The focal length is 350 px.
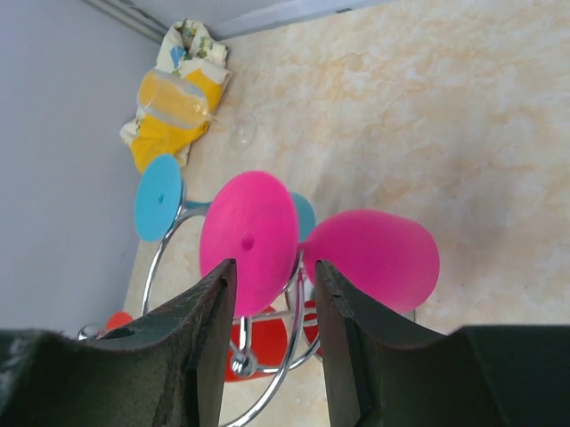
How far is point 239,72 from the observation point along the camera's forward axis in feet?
2.106

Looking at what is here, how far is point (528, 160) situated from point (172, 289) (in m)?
0.599

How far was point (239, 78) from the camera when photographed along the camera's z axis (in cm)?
63.9

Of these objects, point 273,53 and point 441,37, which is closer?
point 441,37

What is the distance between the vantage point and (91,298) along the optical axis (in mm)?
803

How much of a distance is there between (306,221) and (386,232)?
0.473ft

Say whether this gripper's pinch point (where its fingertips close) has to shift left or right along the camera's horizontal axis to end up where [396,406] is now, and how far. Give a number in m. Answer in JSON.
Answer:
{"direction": "right", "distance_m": 0.022}

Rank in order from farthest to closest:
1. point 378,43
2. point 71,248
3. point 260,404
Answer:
1. point 71,248
2. point 378,43
3. point 260,404

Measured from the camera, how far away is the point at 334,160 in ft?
1.544

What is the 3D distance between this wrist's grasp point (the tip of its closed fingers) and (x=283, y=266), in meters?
0.011

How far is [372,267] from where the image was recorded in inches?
8.85

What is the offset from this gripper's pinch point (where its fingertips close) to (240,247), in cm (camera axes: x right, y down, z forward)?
(-1.9, -0.4, 3.6)

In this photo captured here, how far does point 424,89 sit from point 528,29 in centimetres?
10.7

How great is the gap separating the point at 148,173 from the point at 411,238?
0.745 feet

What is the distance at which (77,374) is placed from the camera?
3.8cm

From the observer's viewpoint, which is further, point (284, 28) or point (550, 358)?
point (284, 28)

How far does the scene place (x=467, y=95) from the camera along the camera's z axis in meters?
0.371

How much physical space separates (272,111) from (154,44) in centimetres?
42.2

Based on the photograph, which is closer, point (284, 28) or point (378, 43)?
point (378, 43)

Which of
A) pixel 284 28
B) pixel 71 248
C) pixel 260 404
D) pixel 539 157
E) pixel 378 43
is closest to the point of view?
pixel 260 404

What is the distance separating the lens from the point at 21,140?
2.148 feet

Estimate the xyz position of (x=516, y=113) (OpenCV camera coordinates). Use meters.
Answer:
(0.226, -0.101, 0.338)

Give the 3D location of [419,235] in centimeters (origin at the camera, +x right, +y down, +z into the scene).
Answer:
(10.1, 1.4, 26.1)

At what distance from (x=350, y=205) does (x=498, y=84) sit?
7.99 inches

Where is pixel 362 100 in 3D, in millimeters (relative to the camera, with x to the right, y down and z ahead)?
(101, -153, 457)

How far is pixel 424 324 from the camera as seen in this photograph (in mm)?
363

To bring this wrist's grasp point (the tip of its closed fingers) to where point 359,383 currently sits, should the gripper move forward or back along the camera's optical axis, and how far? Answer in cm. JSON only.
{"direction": "back", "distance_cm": 8.1}
